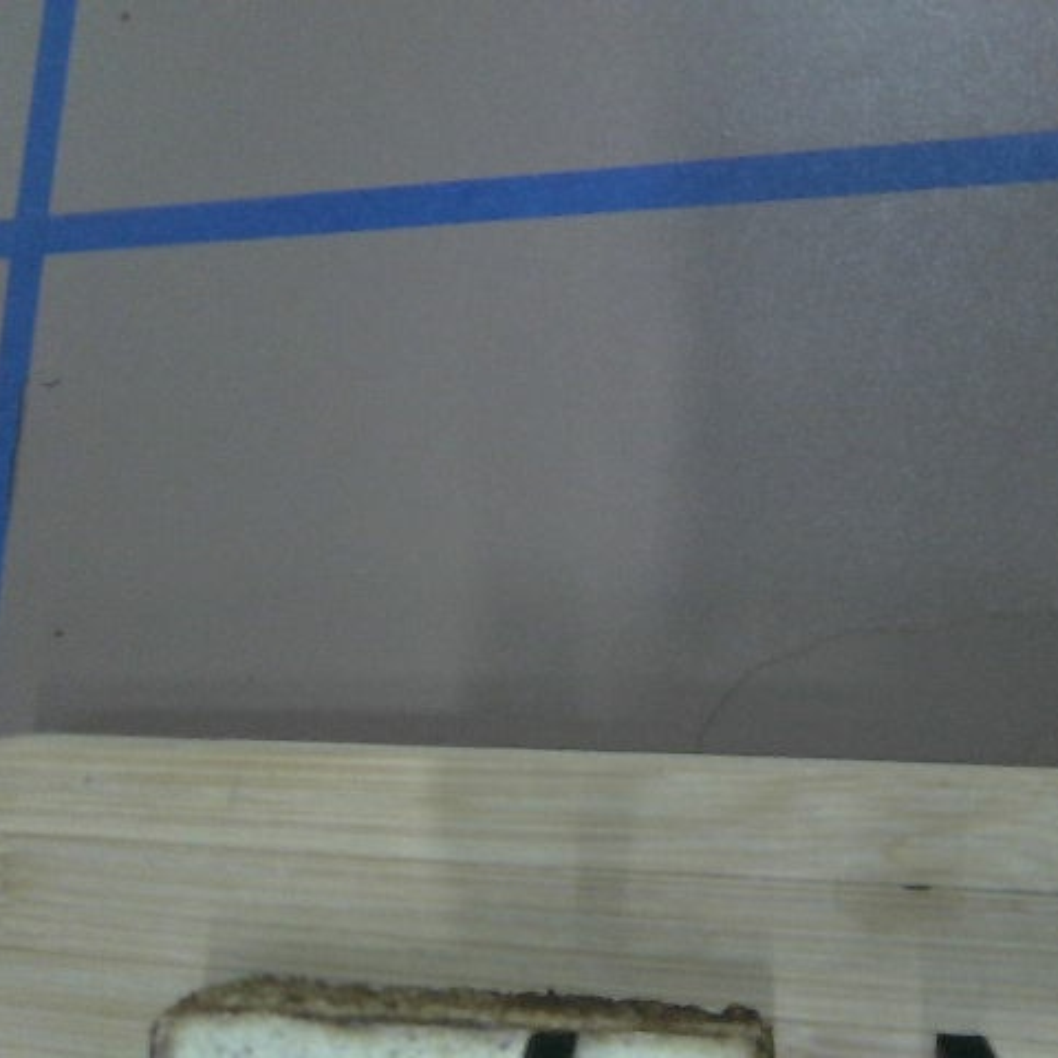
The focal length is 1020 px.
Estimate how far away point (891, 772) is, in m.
0.174
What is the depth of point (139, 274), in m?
0.247
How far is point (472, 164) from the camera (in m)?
0.230
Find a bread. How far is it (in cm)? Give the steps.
Position in the image: (258, 1015)
Edge pixels: (162, 1017), (759, 1017)
Apparent size = 759 - 162 = 597 px
True size: about 10.6 cm
Distance = focal length * true size / apparent size = 1020 * 10.6 / 597 = 18.1 cm
